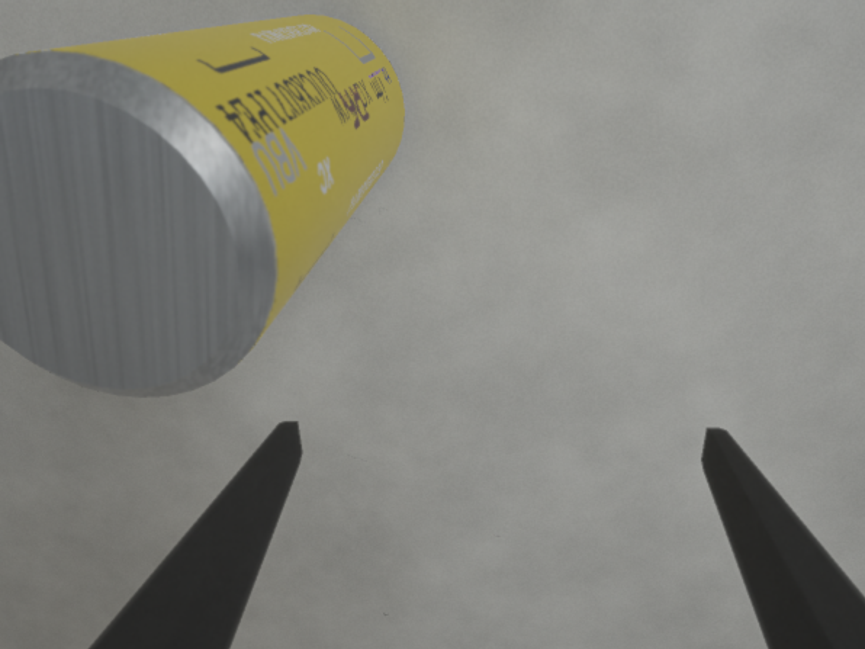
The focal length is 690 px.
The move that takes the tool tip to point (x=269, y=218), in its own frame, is 0.034 meters left, 0.029 meters up and 0.012 meters forward.
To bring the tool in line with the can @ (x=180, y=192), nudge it left.
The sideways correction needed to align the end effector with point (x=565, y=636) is 0.034 meters right.
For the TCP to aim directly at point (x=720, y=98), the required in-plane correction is 0.065 meters right and 0.030 meters up.
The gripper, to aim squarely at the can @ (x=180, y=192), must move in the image up.
